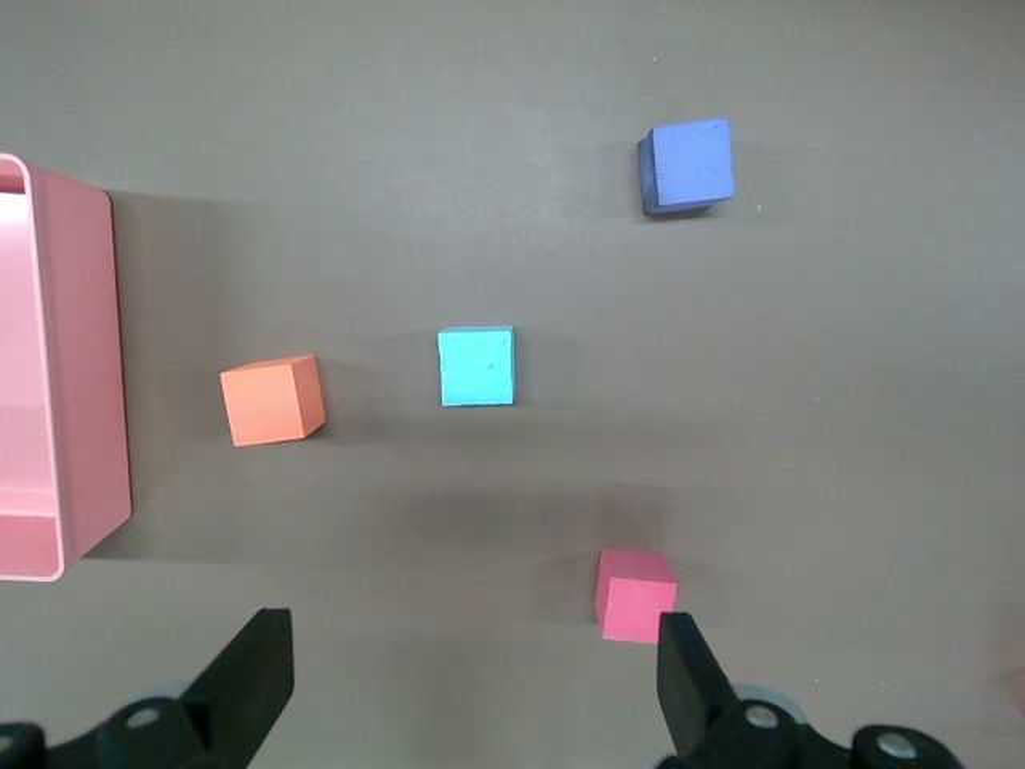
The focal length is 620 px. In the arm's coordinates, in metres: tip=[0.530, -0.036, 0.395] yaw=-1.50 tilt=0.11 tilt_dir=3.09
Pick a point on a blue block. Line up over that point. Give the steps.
Blue block: at (684, 159)
Going straight down, the gripper lands at: (510, 382)
Gap right in the picture ≈ 0.136 m
Gap up in the picture ≈ 0.171 m
Picture right, in the arm's axes = (cos(yaw), sin(yaw)) = (cos(-1.50), sin(-1.50)) = (0.071, -0.997)
Picture up, in the arm's axes = (-sin(yaw), cos(yaw)) = (0.997, 0.071)
Move = gap right * picture right + gap up * picture up = 0.136 * (0.071, -0.997) + 0.171 * (0.997, 0.071) = (0.180, -0.123) m
Target = tip + move = (0.530, -0.036) + (0.180, -0.123) = (0.710, -0.159) m
Length of the move = sqrt(0.180^2 + (-0.123)^2) = 0.218 m
Lined up to begin with (within 0.02 m)? 0.218 >= 0.02, so no
